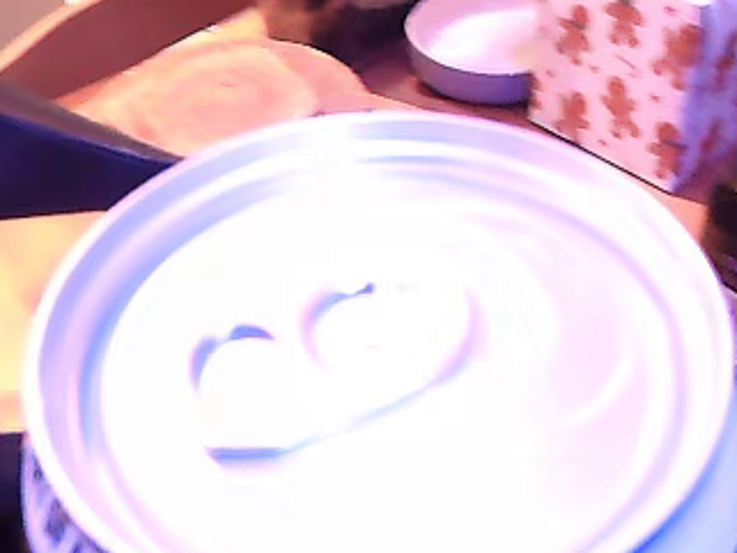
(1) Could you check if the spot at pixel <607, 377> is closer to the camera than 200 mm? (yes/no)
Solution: Yes.
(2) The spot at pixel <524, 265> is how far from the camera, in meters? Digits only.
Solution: 0.088
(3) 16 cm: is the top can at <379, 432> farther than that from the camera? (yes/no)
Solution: No.
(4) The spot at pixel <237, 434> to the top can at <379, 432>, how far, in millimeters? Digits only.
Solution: 10
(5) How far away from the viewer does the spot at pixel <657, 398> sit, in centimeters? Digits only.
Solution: 7.6
